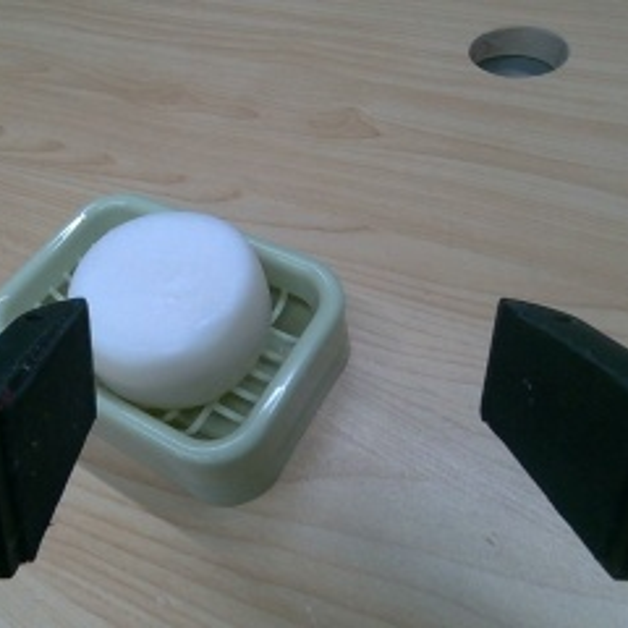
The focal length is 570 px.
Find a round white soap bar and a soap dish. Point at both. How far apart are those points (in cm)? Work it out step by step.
Round white soap bar: at (168, 276), depth: about 18.0 cm
Soap dish: at (218, 446), depth: about 16.7 cm
Offset across the image: about 5.3 cm
Depth offset = 18.0 - 16.7 = 1.3 cm
Total distance = sqrt(offset across the image^2 + depth offset^2) = sqrt(5.3^2 + 1.3^2) = 5.5 cm
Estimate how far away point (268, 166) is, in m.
0.28
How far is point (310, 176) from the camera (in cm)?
27.6
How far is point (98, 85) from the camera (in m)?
0.36
